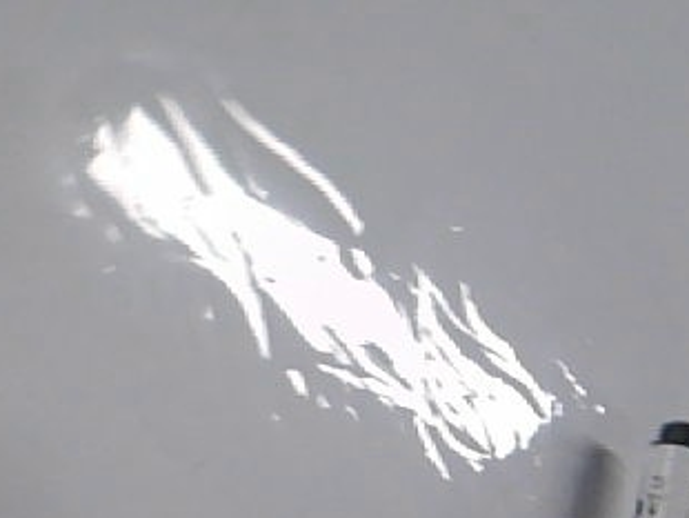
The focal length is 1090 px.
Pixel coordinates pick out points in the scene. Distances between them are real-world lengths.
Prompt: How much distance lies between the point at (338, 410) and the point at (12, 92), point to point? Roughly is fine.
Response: 10 centimetres

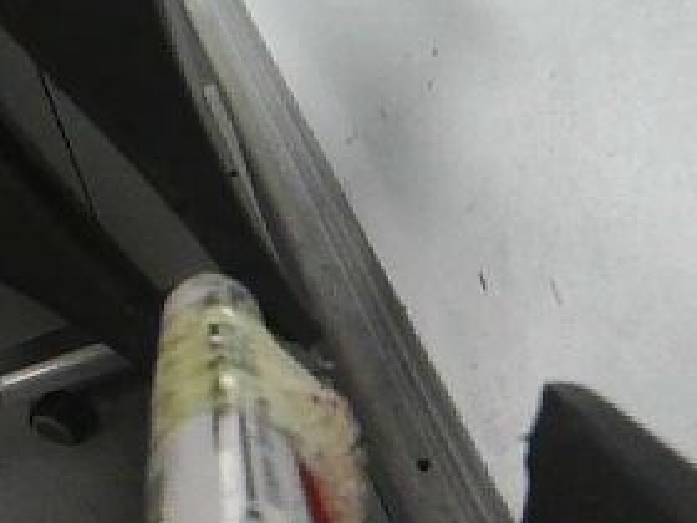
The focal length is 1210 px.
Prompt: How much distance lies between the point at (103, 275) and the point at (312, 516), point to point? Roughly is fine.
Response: 9 centimetres

